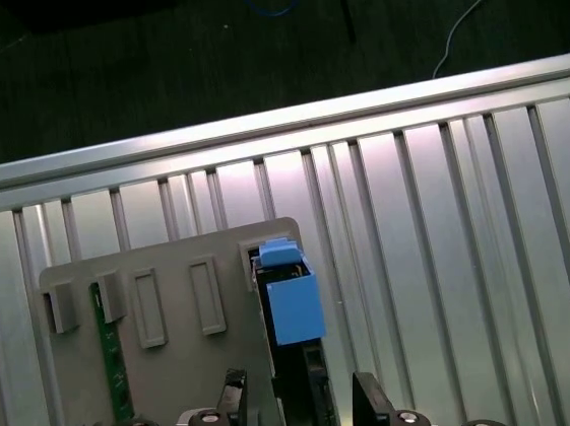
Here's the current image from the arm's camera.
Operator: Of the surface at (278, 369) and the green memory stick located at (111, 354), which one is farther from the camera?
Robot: the green memory stick located at (111, 354)
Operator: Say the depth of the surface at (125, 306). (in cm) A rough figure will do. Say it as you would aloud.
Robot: thirty centimetres
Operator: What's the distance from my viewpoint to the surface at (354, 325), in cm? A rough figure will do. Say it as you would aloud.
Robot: thirty-two centimetres
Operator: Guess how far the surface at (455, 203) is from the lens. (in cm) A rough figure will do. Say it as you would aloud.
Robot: thirty-four centimetres
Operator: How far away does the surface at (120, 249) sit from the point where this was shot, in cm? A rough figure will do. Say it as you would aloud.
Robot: thirty-two centimetres
